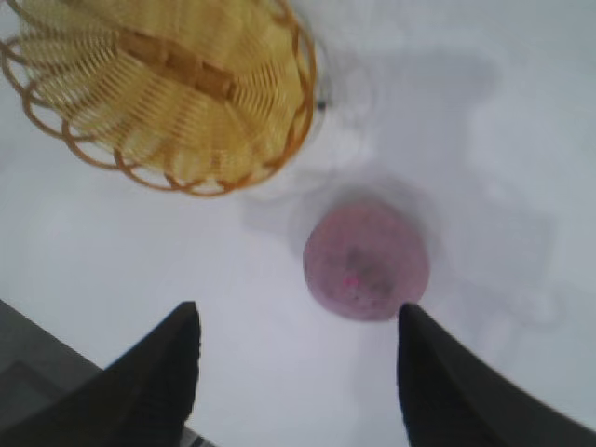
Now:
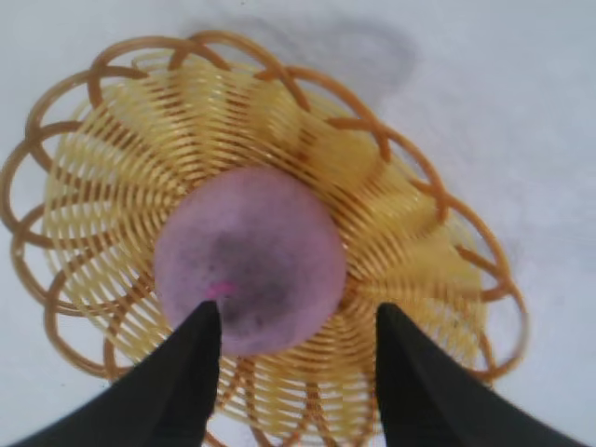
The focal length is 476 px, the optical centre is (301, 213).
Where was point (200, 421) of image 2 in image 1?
on the gripper
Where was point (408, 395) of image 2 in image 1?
on the gripper
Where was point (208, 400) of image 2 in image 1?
on the gripper
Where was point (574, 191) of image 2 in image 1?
out of view
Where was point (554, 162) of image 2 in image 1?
out of view
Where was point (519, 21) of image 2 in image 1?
out of view
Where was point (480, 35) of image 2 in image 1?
out of view
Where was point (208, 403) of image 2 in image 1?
on the gripper
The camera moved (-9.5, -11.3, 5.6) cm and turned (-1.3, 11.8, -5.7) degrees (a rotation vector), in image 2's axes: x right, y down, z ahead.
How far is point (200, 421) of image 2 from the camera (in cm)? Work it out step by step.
In image 1: it moves with the camera, so can't triangulate
Depth by eye ≈ 10.2 cm
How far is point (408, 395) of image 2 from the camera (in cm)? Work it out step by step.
In image 1: it moves with the camera, so can't triangulate
Depth by eye ≈ 9.3 cm
